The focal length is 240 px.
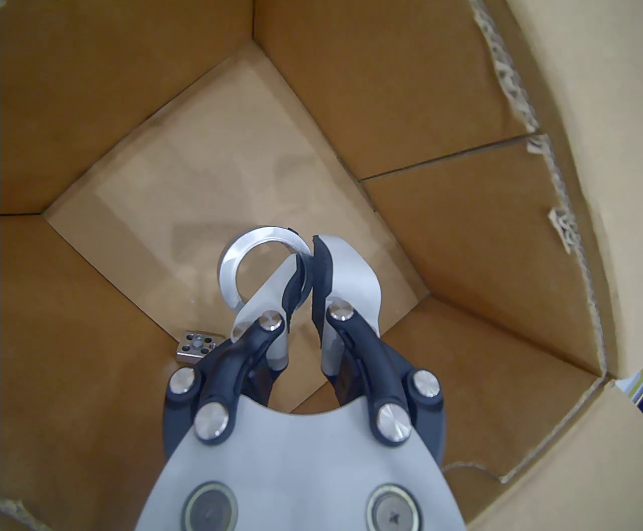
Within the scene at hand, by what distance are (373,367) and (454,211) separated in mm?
113

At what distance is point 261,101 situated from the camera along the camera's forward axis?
19.1 centimetres

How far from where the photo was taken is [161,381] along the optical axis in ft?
0.575

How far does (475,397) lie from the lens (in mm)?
161

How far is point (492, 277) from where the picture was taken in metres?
0.152

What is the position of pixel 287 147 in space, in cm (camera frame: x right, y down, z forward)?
(-2.1, -9.3, 20.4)

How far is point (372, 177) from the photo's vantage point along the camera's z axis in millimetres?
191

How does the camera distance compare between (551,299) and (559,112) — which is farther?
(551,299)

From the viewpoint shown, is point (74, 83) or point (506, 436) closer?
point (74, 83)

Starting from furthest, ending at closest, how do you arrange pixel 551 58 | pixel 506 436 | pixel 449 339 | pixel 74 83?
pixel 449 339, pixel 506 436, pixel 74 83, pixel 551 58

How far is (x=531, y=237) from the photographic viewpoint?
0.345 feet

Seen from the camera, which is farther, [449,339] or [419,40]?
[449,339]

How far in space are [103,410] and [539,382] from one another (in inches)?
10.37

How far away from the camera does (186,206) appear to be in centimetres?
19.6

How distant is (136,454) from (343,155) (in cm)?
24.4

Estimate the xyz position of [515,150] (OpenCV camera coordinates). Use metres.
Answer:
(0.078, -0.040, 0.085)

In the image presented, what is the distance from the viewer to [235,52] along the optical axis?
172mm

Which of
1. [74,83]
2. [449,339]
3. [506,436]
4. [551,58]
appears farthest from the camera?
[449,339]

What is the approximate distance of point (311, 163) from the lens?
21.1 centimetres

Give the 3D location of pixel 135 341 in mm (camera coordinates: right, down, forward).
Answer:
(-135, 65, 180)

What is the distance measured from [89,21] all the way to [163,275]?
0.166 m
